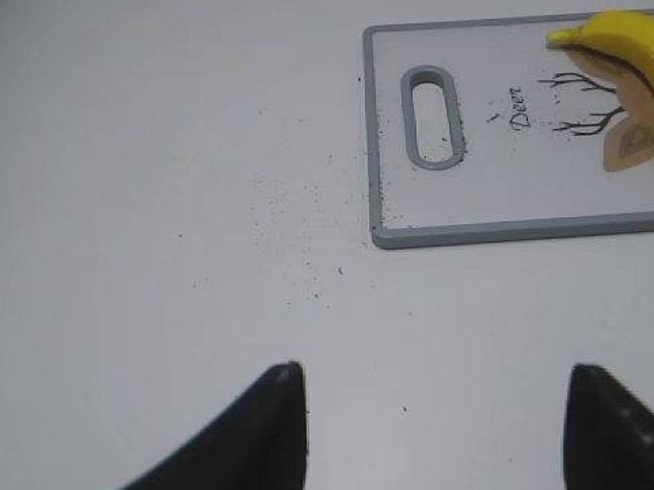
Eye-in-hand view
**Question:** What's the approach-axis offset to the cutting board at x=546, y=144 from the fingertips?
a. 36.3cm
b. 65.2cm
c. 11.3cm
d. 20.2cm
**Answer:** a

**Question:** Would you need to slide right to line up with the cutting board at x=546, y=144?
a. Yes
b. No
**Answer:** a

